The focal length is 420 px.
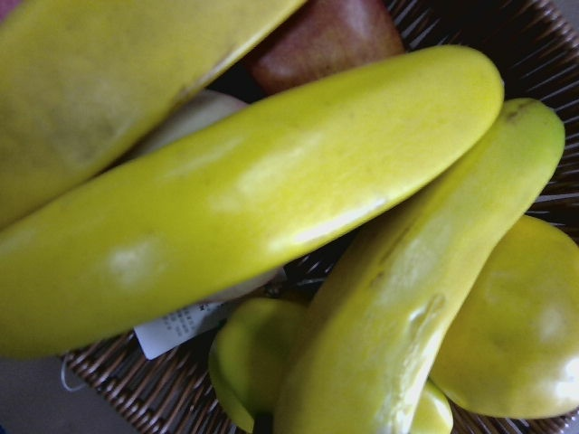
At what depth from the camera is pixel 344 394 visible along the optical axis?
10.3 centimetres

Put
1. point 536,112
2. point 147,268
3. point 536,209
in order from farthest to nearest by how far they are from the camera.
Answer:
point 536,209 > point 536,112 > point 147,268

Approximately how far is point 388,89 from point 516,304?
3.20 inches

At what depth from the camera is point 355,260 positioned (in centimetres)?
11.8

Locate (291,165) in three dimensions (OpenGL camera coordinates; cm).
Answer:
(0.0, 1.1, -9.5)

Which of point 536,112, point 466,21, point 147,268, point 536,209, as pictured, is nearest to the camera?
point 147,268

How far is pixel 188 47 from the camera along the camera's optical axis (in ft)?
0.307

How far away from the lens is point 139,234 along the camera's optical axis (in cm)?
9.0

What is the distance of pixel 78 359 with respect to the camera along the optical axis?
0.177 metres

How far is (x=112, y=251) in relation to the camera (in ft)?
0.294

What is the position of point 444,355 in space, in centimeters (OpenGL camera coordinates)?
(5.3, -4.8, -14.3)

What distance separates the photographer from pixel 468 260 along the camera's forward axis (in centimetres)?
11.0

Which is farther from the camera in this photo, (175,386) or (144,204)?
(175,386)

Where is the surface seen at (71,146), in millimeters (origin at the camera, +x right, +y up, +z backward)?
(-50, 16, -96)

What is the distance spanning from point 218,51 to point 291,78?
4.9cm

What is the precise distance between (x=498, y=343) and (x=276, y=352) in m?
0.073

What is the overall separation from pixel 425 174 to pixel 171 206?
0.064m

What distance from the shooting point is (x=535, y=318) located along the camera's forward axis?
0.429 ft

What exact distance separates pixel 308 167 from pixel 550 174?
80mm

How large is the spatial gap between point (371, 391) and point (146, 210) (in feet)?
0.223

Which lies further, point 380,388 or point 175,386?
point 175,386

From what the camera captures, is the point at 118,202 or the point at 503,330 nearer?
the point at 118,202

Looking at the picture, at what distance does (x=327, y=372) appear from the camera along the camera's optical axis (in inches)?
4.18
